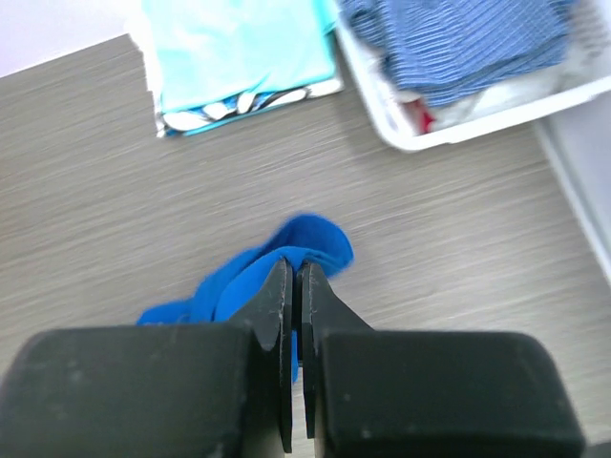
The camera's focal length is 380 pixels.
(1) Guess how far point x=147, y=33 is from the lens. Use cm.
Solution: 51.6
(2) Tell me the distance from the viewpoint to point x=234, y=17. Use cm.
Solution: 50.1
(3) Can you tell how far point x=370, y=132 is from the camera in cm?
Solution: 48.9
